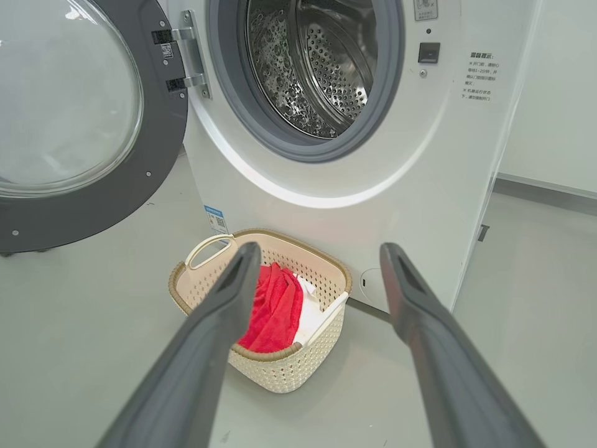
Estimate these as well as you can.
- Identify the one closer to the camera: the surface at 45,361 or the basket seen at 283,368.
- The basket seen at 283,368.
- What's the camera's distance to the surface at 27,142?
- Roughly 40.1 cm.
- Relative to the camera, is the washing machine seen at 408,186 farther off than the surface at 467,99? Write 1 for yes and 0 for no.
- 1
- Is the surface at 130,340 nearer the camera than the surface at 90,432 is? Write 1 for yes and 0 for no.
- 0
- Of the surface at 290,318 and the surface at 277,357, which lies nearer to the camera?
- The surface at 277,357.
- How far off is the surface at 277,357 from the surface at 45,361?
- Roughly 49.2 cm.
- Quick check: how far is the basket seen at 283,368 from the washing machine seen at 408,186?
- Roughly 30.1 cm.
